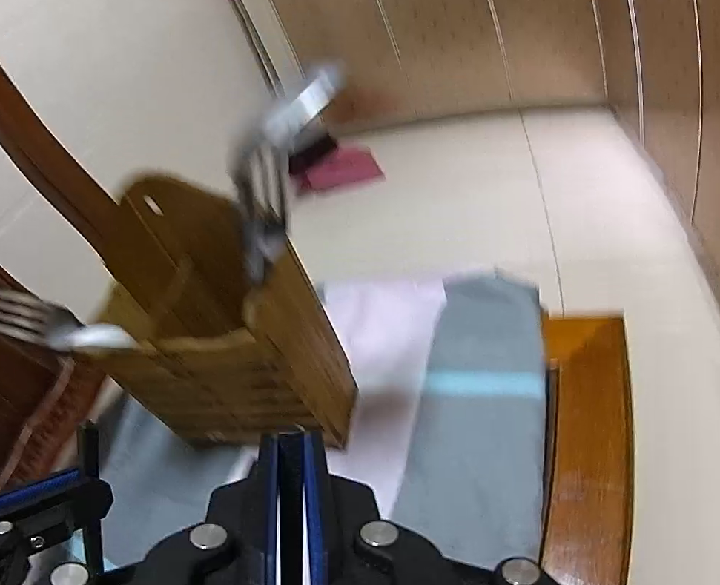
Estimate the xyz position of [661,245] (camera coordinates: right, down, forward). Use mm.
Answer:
(734, -129, 930)

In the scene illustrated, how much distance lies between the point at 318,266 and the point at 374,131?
33.93 inches

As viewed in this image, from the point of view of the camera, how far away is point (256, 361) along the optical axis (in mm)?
234

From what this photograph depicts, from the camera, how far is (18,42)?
55.3 centimetres

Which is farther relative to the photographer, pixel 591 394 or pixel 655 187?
pixel 655 187

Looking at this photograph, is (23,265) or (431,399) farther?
(23,265)

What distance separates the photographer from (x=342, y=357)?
1.023 feet

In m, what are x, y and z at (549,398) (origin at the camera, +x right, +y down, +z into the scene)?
(0.131, 0.069, 0.287)

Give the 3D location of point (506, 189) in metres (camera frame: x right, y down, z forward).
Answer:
(0.430, -0.302, 1.267)

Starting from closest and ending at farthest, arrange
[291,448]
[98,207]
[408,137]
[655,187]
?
[291,448], [98,207], [655,187], [408,137]

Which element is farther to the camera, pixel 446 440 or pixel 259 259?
pixel 446 440

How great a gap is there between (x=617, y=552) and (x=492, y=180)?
1244 millimetres

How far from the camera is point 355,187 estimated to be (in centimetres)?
152.1

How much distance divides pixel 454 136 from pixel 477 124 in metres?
0.123

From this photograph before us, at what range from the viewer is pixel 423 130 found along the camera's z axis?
5.613ft

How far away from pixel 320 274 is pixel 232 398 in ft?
3.131

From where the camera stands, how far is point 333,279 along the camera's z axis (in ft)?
3.880

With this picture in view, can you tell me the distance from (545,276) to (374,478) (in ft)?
2.704

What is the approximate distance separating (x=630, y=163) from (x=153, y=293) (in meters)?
1.390

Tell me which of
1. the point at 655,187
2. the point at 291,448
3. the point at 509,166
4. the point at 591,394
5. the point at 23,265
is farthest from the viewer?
the point at 509,166

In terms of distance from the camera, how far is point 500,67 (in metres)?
1.505

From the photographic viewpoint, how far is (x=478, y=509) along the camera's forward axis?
0.794ft

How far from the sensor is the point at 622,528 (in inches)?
8.21
